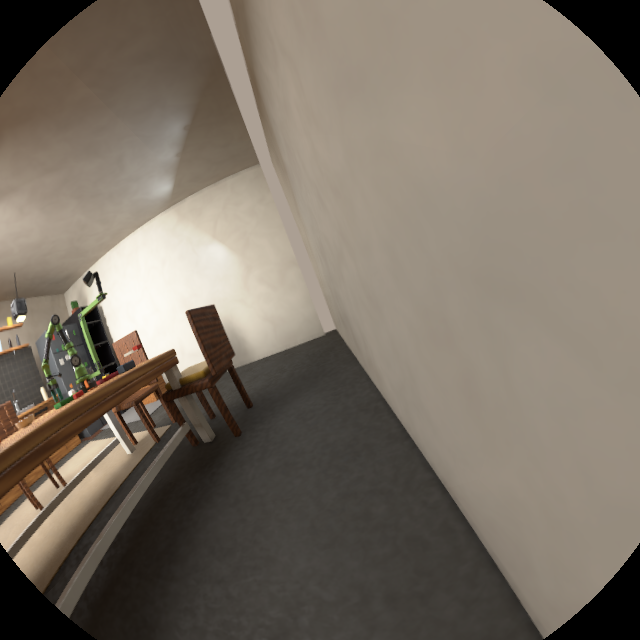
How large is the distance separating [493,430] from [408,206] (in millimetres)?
416

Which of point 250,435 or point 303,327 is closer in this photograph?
point 250,435

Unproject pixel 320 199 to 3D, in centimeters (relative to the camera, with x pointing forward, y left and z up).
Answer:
(102.0, -0.2, 57.4)

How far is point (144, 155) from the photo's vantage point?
5.736 ft

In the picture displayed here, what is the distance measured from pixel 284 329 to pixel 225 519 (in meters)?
3.031

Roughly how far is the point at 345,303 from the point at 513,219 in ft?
4.764

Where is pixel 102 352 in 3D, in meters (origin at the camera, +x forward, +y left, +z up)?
(3.358, 4.503, -0.673)

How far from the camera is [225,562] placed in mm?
510

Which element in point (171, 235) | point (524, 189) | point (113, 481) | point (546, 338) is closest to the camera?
point (524, 189)

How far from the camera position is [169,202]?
10.128 ft

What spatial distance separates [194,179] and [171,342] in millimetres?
2783

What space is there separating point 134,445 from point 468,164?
3.048 m

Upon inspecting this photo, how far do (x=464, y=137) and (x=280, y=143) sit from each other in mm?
1821

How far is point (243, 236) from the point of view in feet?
11.253

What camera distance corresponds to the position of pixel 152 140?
160.3cm

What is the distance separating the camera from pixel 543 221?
12.5cm

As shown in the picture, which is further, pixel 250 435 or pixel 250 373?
pixel 250 373

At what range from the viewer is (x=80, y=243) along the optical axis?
7.696 ft

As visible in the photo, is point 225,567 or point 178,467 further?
point 178,467

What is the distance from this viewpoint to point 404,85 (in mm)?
182

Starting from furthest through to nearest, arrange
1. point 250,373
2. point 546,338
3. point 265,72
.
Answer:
point 250,373
point 265,72
point 546,338

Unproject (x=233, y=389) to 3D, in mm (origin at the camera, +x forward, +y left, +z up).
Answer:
(2661, 1059, -851)

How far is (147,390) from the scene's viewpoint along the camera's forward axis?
6.229ft
